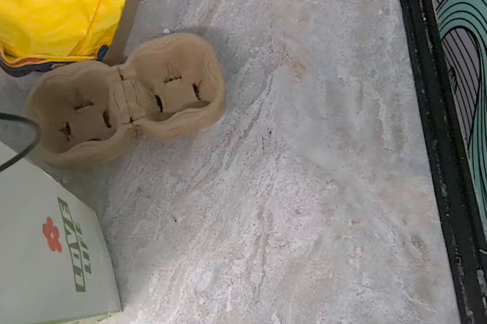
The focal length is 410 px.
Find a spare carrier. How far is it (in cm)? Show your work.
Pixel: (133, 100)
Endpoints: (40, 127), (223, 72)
Apparent size = sqrt((223 - 40)^2 + (127 - 72)^2) = 191 px
True size ≈ 21.2 cm
Distance = focal length * true size / apparent size = 410 * 21.2 / 191 = 45.5 cm
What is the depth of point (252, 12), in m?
0.559
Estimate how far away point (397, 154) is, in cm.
49.4
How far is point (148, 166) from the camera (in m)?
0.489
